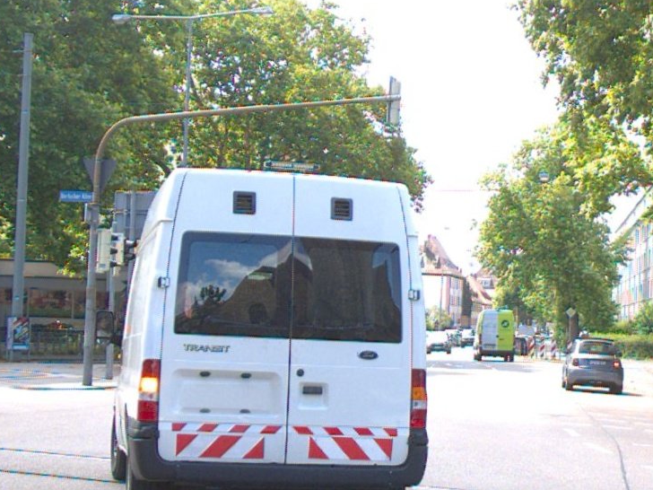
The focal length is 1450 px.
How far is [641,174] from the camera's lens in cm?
5172

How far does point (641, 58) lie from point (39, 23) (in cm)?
1970

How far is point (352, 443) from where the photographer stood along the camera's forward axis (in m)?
9.17

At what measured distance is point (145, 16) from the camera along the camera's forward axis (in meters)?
50.0

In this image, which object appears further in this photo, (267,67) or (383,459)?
(267,67)

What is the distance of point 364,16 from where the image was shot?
249ft

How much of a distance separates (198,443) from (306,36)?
220 ft

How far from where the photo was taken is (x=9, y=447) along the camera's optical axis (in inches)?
620

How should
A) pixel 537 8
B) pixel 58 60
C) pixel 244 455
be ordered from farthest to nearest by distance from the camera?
pixel 58 60 > pixel 537 8 > pixel 244 455

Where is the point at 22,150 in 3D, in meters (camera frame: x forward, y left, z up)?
(42.49, 8.61, 2.56)

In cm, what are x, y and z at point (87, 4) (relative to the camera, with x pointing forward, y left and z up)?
(5079, 812, 784)

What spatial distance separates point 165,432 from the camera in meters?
8.97

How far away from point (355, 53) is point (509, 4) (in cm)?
4337

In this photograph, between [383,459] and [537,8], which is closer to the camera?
[383,459]

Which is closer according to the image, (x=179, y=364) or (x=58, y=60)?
(x=179, y=364)

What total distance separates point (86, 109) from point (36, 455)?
108ft

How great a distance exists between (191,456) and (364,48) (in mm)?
66405

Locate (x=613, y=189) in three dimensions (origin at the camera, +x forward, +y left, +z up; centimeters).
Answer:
(5487, -1100, 204)

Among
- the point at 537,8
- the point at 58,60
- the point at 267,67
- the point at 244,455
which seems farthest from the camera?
the point at 267,67

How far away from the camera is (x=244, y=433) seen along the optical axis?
9.06 m

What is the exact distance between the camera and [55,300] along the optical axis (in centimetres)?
7868

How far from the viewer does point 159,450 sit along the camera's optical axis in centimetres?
896

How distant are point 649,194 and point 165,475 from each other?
51355 mm
